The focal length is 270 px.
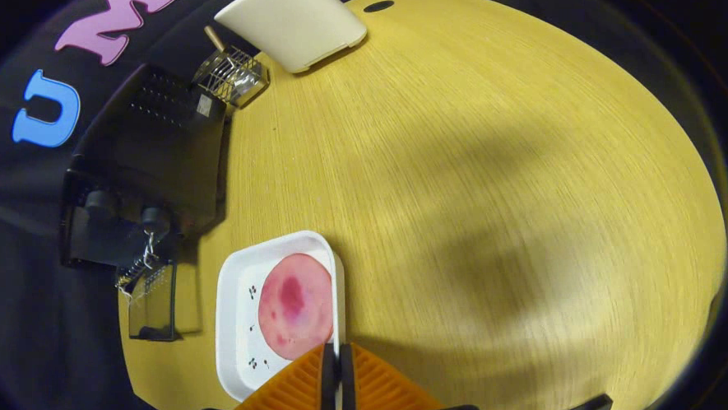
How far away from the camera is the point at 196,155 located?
27.6cm

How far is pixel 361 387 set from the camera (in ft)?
0.288

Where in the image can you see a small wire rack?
(233, 76)

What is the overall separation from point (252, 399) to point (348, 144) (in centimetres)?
21.3

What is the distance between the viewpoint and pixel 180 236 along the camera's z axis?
272 millimetres

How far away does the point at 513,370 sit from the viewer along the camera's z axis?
103mm

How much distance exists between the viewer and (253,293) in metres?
0.207

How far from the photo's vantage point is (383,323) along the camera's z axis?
0.152 m

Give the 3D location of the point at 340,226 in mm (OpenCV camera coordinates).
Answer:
(-17, 18, 197)

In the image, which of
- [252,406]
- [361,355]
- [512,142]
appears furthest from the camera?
[512,142]

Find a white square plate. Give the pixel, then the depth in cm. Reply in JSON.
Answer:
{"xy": [236, 316], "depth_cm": 20.4}

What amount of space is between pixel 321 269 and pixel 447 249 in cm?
8.2

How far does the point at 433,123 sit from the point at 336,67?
177 mm

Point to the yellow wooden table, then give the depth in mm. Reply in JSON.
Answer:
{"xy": [466, 176], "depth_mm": 163}

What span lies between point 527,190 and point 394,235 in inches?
3.60

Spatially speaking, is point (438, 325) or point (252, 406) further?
point (438, 325)

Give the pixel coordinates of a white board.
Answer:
(293, 17)

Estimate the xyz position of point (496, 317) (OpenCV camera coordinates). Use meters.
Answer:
(0.074, 0.067, 0.122)

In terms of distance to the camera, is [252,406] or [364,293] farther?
[364,293]

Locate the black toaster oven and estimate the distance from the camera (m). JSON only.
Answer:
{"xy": [146, 151], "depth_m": 0.208}

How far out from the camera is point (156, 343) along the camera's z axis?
1.004 feet

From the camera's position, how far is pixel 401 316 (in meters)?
0.149
